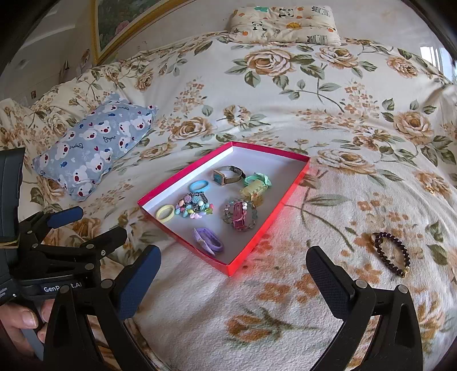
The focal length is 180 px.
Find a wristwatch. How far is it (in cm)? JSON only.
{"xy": [219, 177], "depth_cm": 33.6}
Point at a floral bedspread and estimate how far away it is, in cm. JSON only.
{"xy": [365, 107], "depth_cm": 41.4}
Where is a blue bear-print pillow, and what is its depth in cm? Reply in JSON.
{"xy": [122, 120], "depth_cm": 60.2}
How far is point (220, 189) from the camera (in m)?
0.336
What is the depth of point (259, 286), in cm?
17.2
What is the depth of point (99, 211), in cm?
37.6
